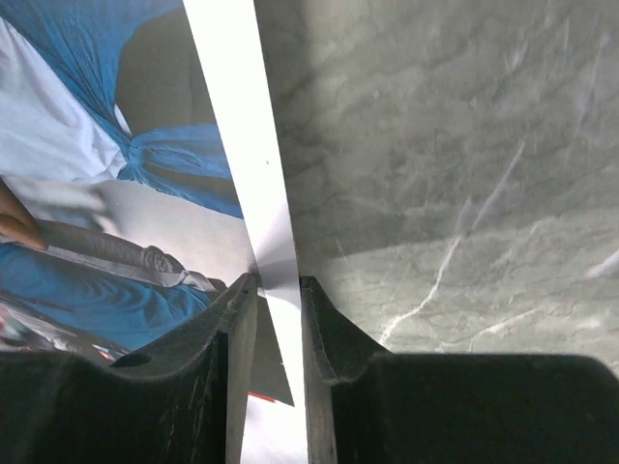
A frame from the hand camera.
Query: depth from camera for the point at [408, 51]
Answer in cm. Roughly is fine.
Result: 10cm
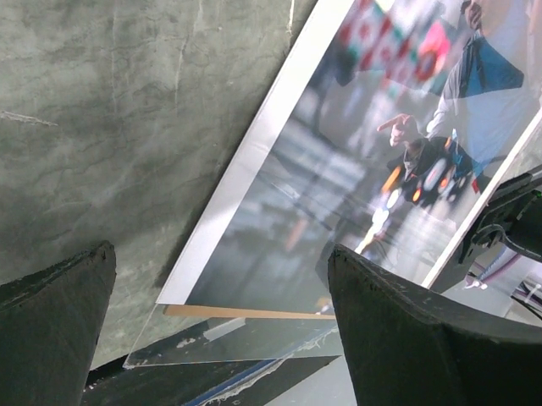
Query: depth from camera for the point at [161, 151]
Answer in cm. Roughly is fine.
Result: 14cm
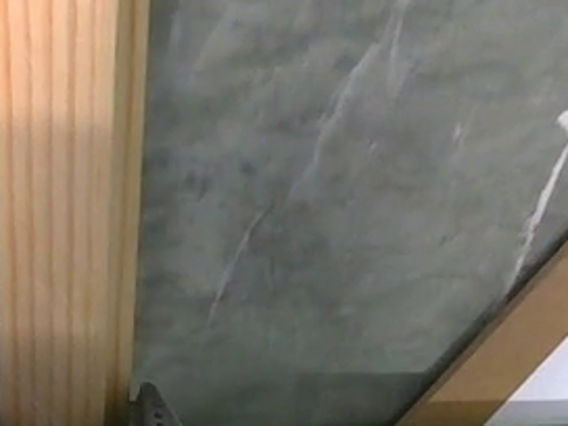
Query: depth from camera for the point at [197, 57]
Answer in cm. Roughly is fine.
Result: 14cm
